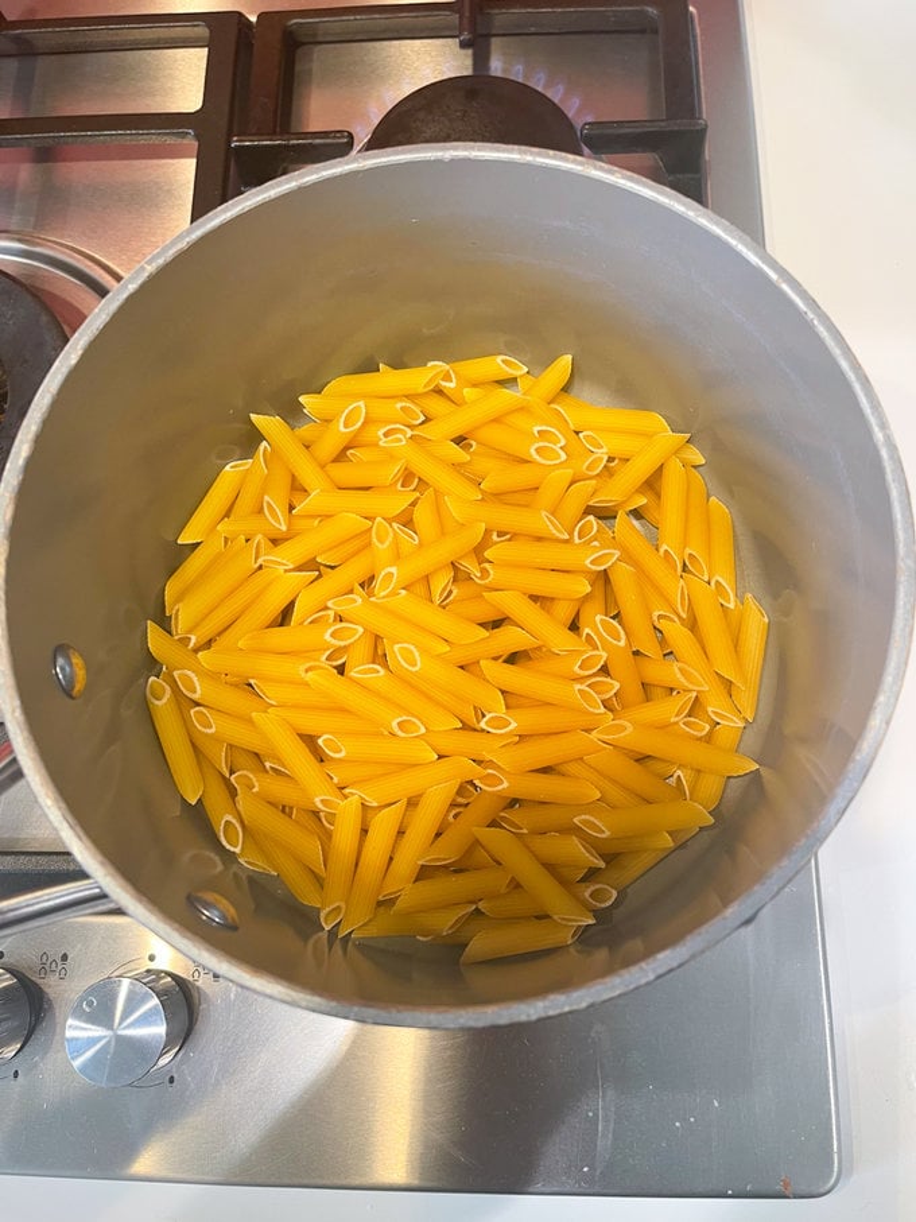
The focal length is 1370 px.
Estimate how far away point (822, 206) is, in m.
0.52
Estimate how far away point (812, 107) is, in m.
0.53
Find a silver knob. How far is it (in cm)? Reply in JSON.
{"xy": [127, 1027], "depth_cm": 41.6}
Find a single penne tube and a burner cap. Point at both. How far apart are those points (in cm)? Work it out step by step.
Single penne tube: pixel (679, 749), depth ≈ 45.2 cm
Burner cap: pixel (476, 115), depth ≈ 49.9 cm
Difference across the image ≈ 23.6 cm
Depth difference = 49.9 − 45.2 = 4.7 cm
Total distance = √(difference across the image² + depth difference²) = √(23.6² + 4.7²) = 24.1 cm
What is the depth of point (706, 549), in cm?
48.4
